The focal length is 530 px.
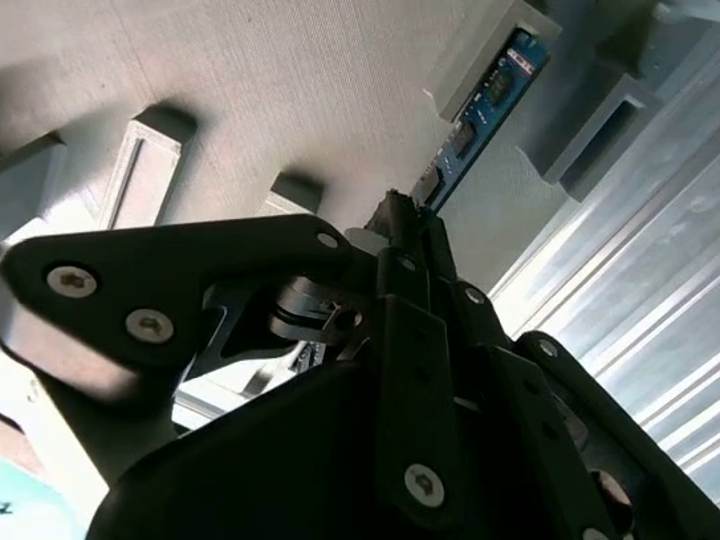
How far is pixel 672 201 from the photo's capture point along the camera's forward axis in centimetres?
18.1

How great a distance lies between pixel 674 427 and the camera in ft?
0.788

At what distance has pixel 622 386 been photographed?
0.229 meters

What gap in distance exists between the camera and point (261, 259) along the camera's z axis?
102 mm

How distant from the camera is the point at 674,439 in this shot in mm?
244

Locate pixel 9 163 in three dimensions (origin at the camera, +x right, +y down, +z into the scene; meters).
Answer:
(-0.106, -0.032, 0.160)

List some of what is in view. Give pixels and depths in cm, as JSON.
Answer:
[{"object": "slotted holder", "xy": [476, 40], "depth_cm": 14.0}, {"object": "memory stick", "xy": [487, 112], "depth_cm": 14.2}]

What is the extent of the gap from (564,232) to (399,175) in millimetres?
65

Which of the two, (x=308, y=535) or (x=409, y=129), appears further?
(x=409, y=129)

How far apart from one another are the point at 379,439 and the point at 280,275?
46 mm

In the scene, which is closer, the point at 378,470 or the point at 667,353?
the point at 378,470

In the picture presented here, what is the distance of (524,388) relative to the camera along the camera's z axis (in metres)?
0.093

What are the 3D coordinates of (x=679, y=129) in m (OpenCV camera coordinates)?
(0.104, -0.046, 0.168)

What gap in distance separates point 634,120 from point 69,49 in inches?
6.63

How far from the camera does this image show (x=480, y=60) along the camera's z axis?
0.136 m

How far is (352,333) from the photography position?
11.3cm

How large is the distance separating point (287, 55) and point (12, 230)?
4.38 inches

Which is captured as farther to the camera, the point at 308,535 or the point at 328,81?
the point at 328,81
